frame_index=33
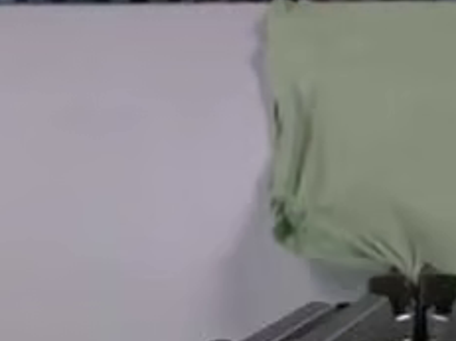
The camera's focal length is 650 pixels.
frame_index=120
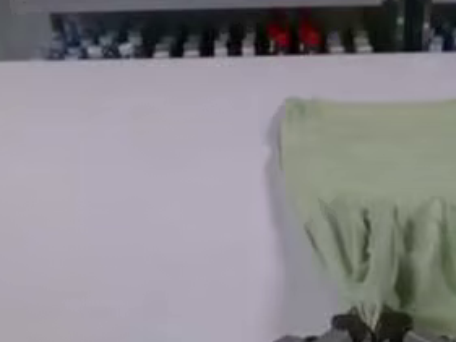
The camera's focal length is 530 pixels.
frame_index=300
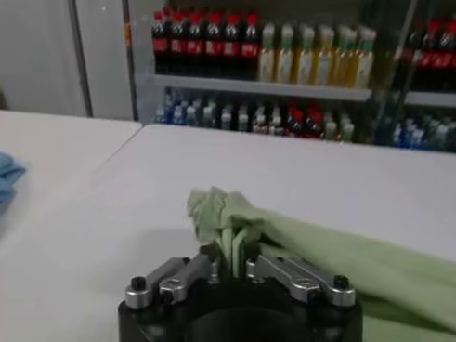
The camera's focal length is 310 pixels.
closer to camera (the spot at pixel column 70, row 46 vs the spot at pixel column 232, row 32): the spot at pixel column 232, row 32
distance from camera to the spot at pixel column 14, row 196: 38.1 centimeters
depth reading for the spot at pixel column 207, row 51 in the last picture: 119.9 centimeters
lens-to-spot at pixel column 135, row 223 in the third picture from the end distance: 36.8 centimeters
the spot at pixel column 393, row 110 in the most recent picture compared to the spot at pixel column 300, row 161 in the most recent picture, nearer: the spot at pixel column 300, row 161 in the most recent picture
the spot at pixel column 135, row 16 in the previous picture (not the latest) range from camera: 157.5 centimeters
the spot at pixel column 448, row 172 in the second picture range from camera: 38.7 centimeters
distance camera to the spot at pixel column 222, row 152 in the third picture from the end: 41.6 centimeters
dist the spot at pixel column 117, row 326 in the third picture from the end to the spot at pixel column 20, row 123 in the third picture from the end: 20.0 centimeters
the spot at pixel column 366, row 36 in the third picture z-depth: 113.8 centimeters
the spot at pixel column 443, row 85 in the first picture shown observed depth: 45.3 centimeters
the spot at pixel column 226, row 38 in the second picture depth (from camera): 144.8 centimeters
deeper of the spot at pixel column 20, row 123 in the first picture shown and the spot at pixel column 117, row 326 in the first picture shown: the spot at pixel column 20, row 123 in the first picture shown
